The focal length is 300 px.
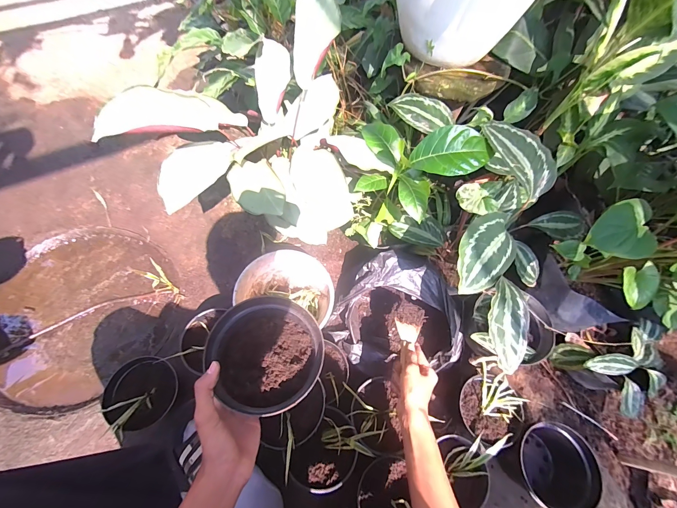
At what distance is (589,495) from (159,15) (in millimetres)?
2061

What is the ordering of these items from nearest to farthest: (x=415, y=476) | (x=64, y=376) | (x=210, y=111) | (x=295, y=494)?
(x=415, y=476), (x=210, y=111), (x=295, y=494), (x=64, y=376)

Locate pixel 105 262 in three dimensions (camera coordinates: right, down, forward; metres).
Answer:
(-0.626, 0.022, 0.803)

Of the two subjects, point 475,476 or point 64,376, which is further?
point 64,376

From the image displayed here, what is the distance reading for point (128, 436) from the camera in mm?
537

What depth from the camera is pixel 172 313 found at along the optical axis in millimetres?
752

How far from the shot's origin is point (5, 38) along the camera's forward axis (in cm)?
113.9

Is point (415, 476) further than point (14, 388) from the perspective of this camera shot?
No

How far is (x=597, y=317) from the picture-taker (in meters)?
0.644

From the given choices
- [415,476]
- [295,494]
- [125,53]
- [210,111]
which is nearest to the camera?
[415,476]

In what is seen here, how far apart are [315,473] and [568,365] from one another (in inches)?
24.99

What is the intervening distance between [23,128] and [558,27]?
1510 mm

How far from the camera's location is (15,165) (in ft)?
2.995

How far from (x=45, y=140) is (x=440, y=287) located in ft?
4.223

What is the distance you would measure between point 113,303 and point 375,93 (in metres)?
0.877

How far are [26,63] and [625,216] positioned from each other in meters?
1.826

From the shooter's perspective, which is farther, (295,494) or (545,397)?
(545,397)

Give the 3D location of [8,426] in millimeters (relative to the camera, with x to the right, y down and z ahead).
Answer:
(-669, 350, 606)

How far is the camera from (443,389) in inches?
28.13

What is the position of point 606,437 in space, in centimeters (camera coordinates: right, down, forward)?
(61.6, 42.2, 68.8)

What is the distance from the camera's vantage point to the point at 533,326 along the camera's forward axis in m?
0.689

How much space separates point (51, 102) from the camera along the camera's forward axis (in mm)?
1042

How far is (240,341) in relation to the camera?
0.418 m
